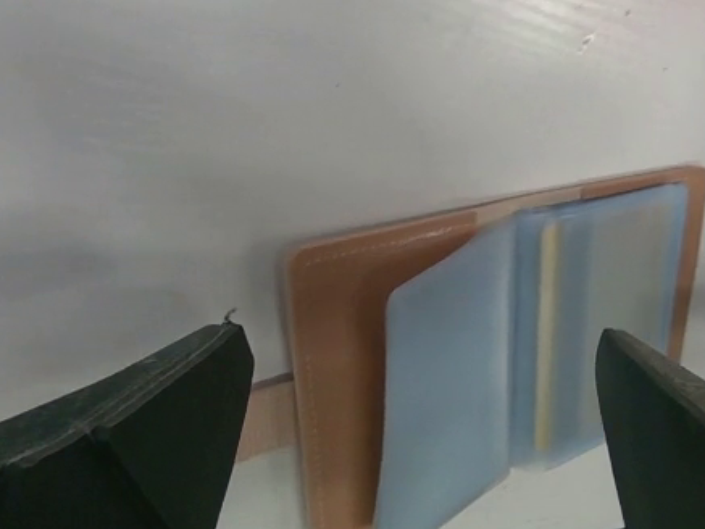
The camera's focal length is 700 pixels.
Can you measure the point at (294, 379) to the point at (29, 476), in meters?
Roughly 0.124m in a straight line.
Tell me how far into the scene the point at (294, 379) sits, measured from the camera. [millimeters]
Depth: 200mm.
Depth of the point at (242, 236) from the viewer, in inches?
Close to 7.1in.
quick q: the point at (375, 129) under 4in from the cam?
No
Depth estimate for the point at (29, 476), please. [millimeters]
78mm.
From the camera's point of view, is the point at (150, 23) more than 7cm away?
Yes
